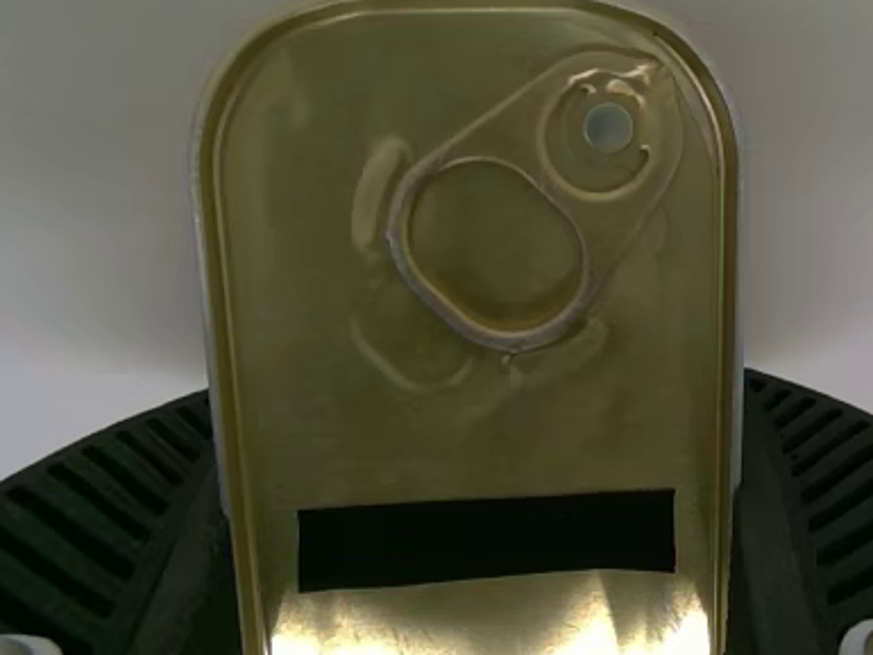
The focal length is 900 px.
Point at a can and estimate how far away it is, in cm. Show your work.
Location: (468, 191)
Edge pixels: (219, 438), (735, 423)
Size in the image = sqrt((735 - 219)^2 + (438 - 423)^2) = 516 px
Physical size: about 5.5 cm
Distance = focal length * physical size / size in the image = 900 * 5.5 / 516 = 9.6 cm
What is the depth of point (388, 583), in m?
0.096
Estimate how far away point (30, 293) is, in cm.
14.5
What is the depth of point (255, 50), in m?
0.087
